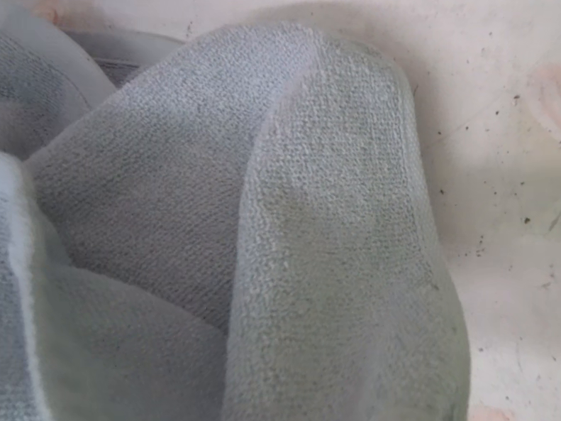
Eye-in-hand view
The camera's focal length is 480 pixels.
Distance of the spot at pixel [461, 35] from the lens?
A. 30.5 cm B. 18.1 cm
B
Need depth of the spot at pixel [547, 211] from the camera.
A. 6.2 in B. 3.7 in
A
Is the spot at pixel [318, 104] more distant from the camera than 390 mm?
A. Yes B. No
B
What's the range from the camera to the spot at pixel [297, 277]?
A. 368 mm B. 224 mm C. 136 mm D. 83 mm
C
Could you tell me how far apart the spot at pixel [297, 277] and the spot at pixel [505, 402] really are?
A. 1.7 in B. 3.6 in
B
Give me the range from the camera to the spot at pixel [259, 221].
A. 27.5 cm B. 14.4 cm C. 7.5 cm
B
